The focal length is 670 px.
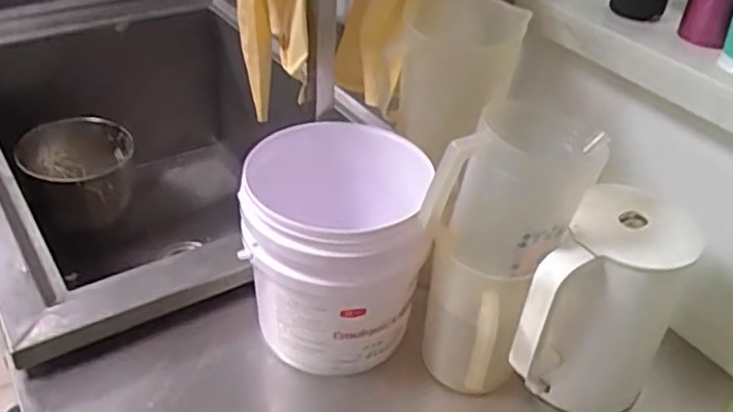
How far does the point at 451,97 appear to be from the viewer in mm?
832

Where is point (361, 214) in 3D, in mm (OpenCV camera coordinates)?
(-6, 11, 839)

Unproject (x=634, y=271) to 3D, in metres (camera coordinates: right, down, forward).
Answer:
(0.265, 0.064, 0.668)

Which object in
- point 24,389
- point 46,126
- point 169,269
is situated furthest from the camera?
point 46,126

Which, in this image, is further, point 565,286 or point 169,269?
point 169,269

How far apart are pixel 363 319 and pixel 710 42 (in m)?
0.508

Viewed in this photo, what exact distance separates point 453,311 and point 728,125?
14.11 inches

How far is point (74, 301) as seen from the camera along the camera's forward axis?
799 mm

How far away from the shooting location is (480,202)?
26.42 inches

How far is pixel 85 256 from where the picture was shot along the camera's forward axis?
1467 millimetres

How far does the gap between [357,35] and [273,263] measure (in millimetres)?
356

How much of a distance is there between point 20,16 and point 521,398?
1129mm

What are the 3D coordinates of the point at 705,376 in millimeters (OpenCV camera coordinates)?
(441, 222, 877)

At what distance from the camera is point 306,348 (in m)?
0.782

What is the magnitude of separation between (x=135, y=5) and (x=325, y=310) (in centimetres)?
94.7

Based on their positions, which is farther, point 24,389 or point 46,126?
point 46,126

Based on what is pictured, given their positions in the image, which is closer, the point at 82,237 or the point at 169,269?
the point at 169,269

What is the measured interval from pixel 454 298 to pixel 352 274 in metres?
0.122

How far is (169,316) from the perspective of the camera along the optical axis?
838 millimetres

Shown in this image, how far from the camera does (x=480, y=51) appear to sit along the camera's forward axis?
796 millimetres

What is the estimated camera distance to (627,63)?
2.710ft

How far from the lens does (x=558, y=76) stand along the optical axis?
36.42 inches

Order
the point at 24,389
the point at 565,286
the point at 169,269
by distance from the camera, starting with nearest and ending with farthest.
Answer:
the point at 565,286 < the point at 24,389 < the point at 169,269
